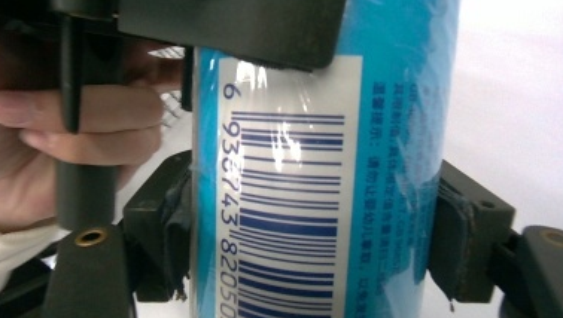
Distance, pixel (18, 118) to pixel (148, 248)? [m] It's about 0.092 metres.
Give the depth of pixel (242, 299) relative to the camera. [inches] Pixel (242, 299) sits about 2.4 inches away.
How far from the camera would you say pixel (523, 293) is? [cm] About 6.4 centimetres.
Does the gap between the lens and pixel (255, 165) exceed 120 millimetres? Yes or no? No.
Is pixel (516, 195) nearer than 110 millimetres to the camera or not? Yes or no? No.
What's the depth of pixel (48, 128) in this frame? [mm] Looks like 120 millimetres.
